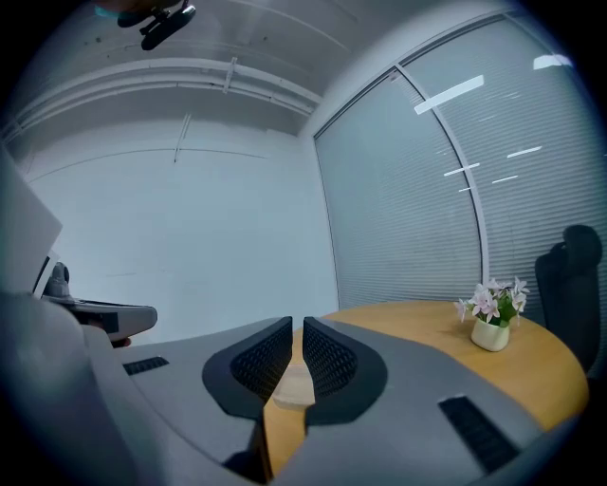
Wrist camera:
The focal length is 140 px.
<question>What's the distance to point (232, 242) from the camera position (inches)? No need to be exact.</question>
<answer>41 in</answer>
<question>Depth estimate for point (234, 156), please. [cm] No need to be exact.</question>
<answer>115 cm</answer>
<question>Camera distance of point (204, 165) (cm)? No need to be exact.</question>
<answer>100 cm</answer>
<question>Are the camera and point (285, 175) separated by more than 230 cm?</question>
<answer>no</answer>
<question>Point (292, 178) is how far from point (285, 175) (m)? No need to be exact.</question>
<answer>0.09 m</answer>
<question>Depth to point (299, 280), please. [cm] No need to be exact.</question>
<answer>128 cm</answer>
